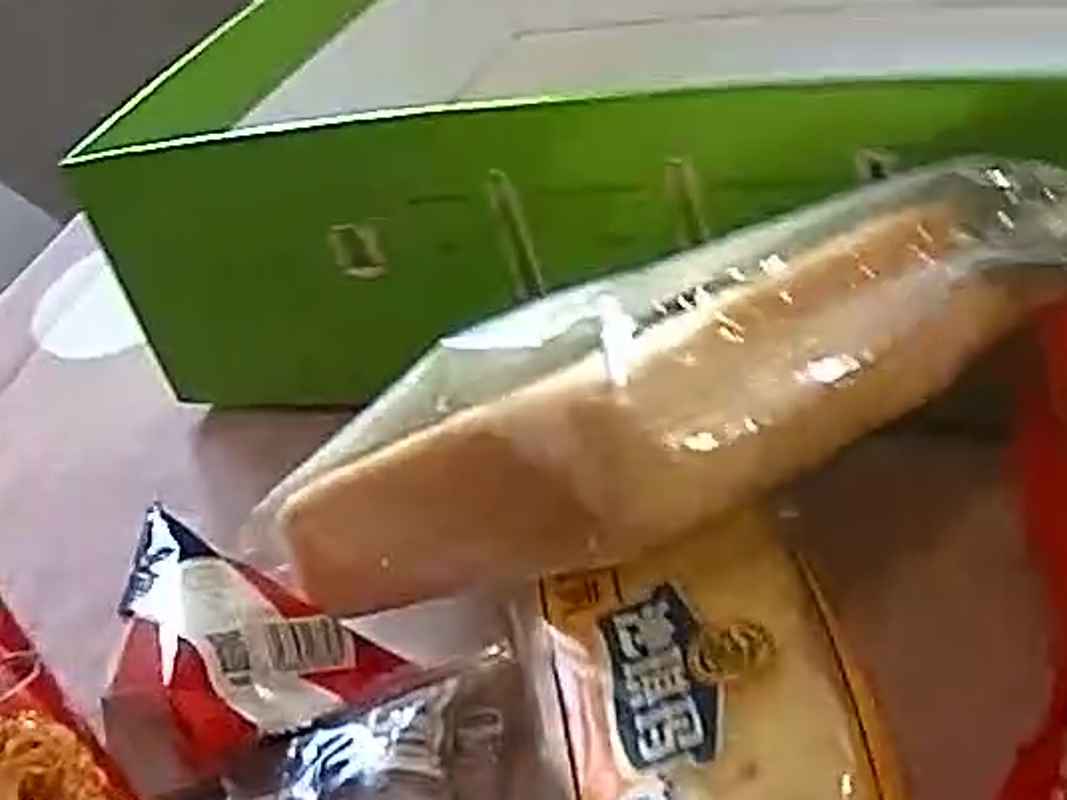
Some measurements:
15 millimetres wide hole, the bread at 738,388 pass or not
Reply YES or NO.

NO.

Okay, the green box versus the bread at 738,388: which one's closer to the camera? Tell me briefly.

The bread is closest.

